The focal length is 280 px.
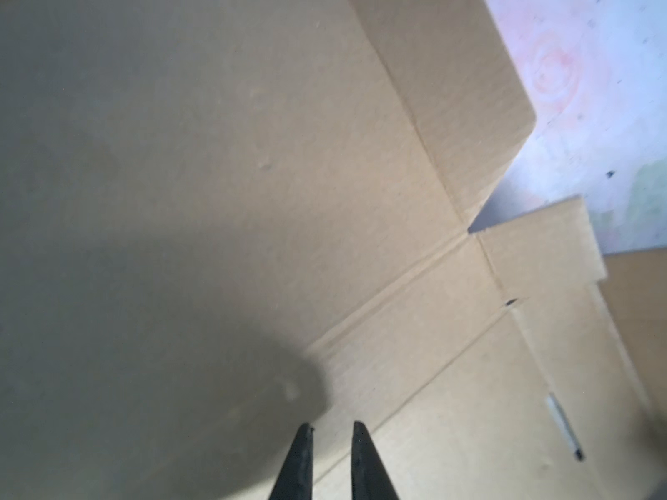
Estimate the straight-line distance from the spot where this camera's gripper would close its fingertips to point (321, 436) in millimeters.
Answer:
21

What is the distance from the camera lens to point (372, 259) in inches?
4.67

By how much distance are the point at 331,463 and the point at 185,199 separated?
0.362 feet

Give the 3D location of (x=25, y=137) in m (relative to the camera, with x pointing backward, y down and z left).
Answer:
(-0.090, -0.033, 0.097)

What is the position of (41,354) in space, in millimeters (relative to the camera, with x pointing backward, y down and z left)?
(-86, 31, 93)

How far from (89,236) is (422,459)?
15.2 cm

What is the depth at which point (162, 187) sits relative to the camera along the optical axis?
9.9 cm

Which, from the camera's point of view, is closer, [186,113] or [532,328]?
[186,113]

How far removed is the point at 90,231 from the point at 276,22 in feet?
0.323

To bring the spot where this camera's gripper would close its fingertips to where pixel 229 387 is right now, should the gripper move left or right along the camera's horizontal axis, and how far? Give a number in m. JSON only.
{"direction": "left", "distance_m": 0.036}

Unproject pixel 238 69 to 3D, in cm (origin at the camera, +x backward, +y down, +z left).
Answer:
(-11.0, -6.3, 3.6)

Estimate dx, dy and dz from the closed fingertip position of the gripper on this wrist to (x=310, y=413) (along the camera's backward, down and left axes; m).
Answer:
(-0.017, 0.003, 0.007)

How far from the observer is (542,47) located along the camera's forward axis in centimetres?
15.4

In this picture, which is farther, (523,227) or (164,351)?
(523,227)

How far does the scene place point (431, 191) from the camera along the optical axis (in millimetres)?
129

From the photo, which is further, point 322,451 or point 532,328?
point 532,328

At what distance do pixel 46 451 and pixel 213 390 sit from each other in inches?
2.05

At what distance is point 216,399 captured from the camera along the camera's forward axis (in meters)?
0.098

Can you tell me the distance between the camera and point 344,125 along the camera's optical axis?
4.72 inches

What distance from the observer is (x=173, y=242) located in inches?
3.89

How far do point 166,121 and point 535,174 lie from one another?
0.552 feet

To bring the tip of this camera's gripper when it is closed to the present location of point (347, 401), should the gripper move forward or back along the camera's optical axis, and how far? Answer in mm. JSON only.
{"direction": "forward", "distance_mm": 21}

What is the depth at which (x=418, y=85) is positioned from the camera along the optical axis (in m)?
0.126

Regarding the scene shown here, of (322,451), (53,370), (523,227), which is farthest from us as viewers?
(523,227)

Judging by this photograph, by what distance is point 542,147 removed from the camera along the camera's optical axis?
0.493 feet

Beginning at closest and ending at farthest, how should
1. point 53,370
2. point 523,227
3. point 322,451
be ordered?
point 53,370, point 322,451, point 523,227

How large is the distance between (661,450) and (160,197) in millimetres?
291
